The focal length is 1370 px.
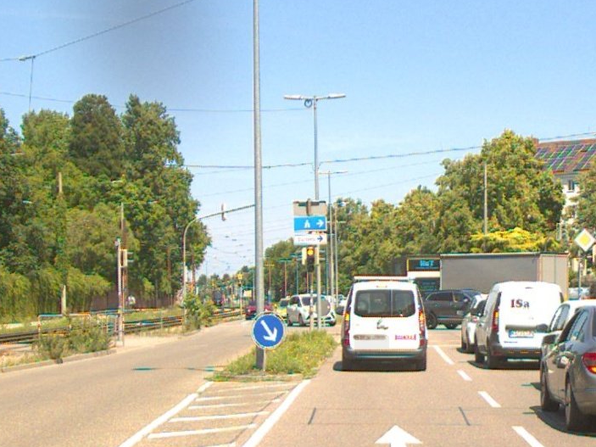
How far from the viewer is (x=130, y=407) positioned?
19271 millimetres

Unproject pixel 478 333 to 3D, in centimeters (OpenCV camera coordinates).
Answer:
(419, 243, 3148)

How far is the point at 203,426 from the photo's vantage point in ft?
53.4

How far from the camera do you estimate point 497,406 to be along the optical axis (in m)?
19.2

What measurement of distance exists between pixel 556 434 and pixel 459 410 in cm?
357

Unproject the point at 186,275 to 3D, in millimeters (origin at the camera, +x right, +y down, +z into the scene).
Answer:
(-6161, 2767, 76544)

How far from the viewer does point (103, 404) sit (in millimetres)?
20071

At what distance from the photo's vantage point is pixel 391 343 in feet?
90.4

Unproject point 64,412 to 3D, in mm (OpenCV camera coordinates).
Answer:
(-3158, 2448, 18712)

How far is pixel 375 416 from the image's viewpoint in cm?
1750

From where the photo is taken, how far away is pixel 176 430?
15654 millimetres

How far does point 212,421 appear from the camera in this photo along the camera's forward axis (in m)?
16.9

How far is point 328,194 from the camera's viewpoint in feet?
163

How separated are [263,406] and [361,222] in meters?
31.0

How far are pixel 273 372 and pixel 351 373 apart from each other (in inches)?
94.8

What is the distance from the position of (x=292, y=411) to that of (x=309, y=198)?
104ft
